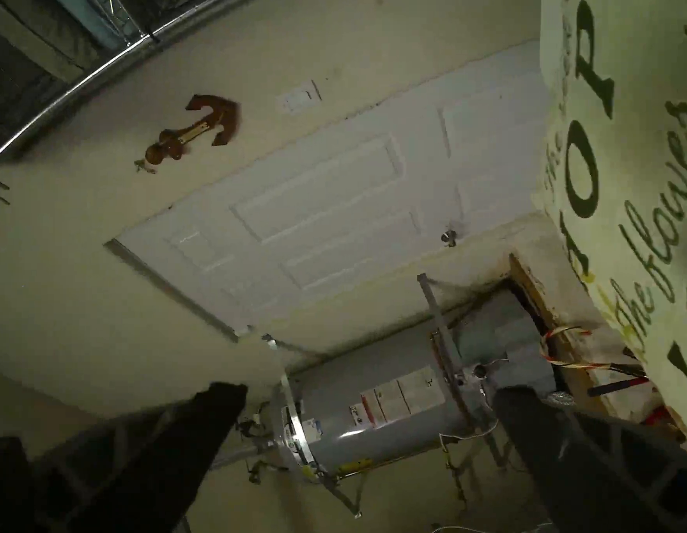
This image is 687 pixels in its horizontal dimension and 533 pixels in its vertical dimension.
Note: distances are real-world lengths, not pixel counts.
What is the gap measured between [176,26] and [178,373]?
1920mm

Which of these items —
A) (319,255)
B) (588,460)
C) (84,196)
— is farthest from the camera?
(319,255)

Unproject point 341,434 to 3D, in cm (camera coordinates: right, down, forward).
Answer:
(-1.4, 82.1, 180.0)

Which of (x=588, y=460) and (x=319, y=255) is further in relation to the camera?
(x=319, y=255)

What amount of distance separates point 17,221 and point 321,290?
122.3cm

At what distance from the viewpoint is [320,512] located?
2031 mm

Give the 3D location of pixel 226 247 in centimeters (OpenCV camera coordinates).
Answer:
(-46.3, -8.0, 150.9)

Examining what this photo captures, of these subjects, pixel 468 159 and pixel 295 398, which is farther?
pixel 295 398

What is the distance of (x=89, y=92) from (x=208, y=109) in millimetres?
324

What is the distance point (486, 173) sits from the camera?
4.894ft

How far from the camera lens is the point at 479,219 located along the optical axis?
1.676 metres

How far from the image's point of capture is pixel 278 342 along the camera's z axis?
2013 mm

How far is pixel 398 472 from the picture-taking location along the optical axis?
1992mm

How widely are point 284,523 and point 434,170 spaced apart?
211.4 centimetres

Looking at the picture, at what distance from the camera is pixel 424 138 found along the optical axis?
51.96 inches

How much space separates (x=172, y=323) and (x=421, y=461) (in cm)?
149.1

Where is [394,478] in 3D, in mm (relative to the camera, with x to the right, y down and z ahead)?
(278, 1178, 1984)

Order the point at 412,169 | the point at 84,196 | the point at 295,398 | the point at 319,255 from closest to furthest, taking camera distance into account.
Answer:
the point at 84,196
the point at 412,169
the point at 319,255
the point at 295,398

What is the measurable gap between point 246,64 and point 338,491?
1982 millimetres

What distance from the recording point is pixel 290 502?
83.88 inches

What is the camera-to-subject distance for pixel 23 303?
143.8 centimetres

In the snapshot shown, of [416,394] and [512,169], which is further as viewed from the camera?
[416,394]

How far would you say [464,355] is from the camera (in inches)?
65.98
